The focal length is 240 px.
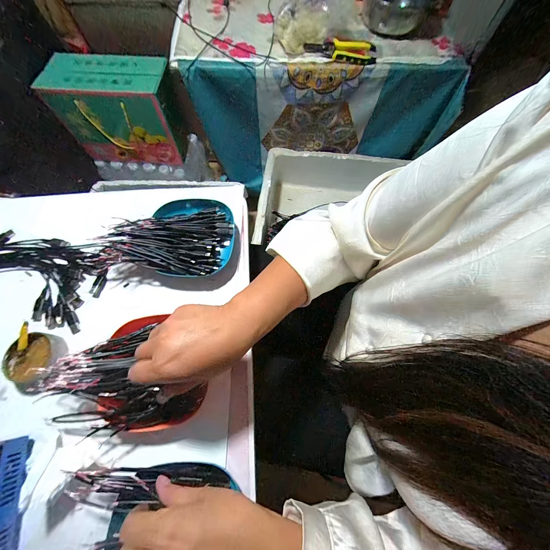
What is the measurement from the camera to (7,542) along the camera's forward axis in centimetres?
25.5

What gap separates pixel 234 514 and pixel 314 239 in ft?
1.009

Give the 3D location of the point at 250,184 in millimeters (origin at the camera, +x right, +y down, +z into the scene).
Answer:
(-92, -336, 891)

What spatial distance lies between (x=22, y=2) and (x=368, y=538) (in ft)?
4.254

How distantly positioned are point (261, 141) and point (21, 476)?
33.45 inches

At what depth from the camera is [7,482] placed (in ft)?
0.886

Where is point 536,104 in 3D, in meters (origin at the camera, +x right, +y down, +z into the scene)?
(0.180, -0.118, 0.166)

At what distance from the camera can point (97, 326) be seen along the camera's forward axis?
0.359 meters

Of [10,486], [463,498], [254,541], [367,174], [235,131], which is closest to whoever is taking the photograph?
[463,498]

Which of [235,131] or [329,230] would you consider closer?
[329,230]

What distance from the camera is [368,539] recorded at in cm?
24.2

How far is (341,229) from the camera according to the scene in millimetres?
308

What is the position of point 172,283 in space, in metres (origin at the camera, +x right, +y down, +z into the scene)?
(-0.165, 0.013, 0.386)

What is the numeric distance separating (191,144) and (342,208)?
79.8cm

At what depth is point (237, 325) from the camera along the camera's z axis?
244 millimetres

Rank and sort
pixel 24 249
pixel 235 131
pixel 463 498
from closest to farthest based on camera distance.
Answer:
pixel 463 498 → pixel 24 249 → pixel 235 131

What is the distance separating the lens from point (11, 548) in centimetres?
25.6

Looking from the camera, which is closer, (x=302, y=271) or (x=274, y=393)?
(x=302, y=271)

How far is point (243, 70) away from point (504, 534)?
78.2cm

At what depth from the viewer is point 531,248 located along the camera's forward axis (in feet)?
0.534

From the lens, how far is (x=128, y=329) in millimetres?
326

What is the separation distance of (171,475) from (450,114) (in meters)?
1.057
